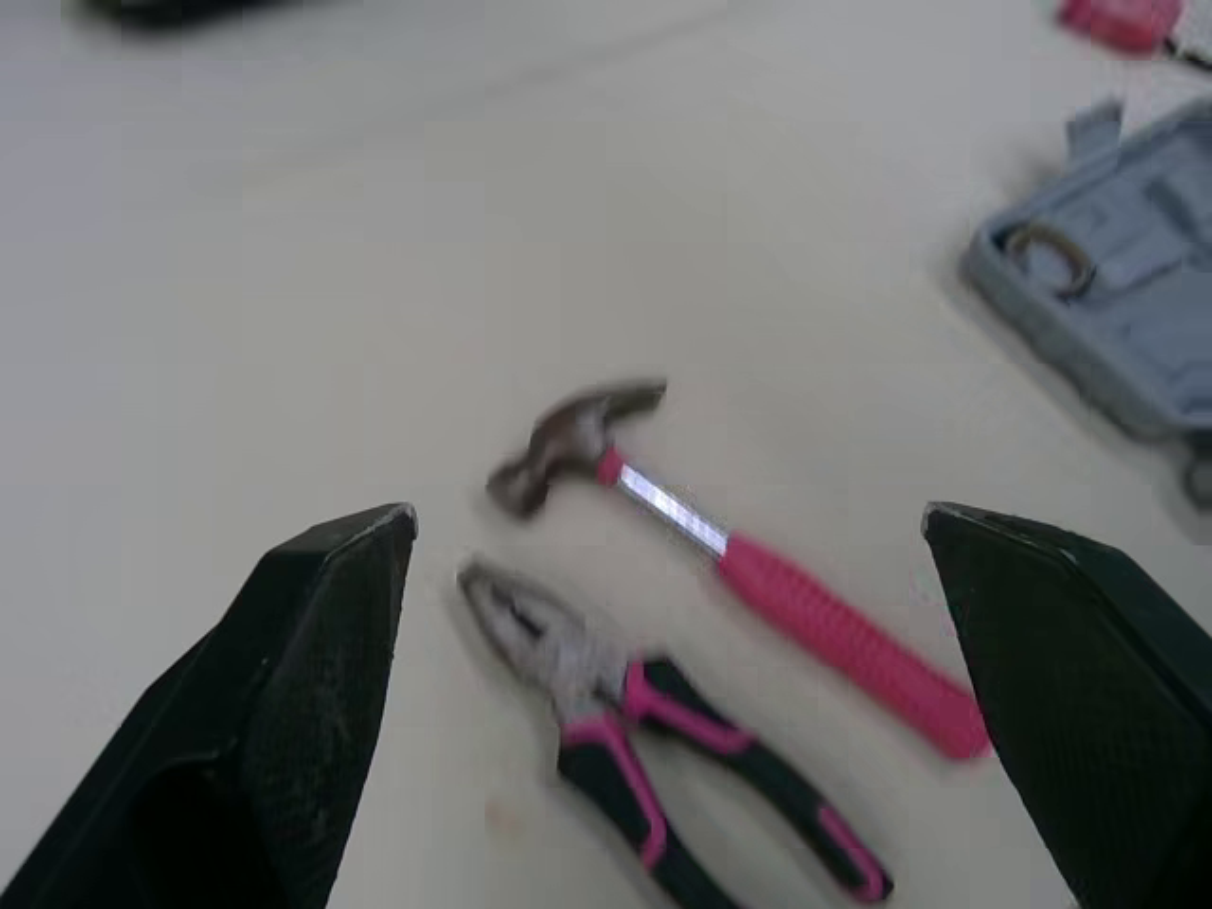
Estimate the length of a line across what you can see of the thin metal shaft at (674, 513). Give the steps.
Real size ≈ 4.3 cm
Edge pixels: (620, 475), (724, 547)
Size in the image = √((724 − 620)² + (547 − 475)²) = 126 px
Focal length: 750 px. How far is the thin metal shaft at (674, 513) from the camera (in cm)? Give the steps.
Depth = focal length × real size / size in the image = 750 × 4.3 / 126 = 25.6 cm
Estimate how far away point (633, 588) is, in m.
0.254
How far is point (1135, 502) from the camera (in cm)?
28.8
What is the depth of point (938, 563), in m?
0.100
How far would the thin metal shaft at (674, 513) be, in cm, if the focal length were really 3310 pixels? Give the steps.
Depth = focal length × real size / size in the image = 3310 × 4.3 / 126 = 113.0 cm
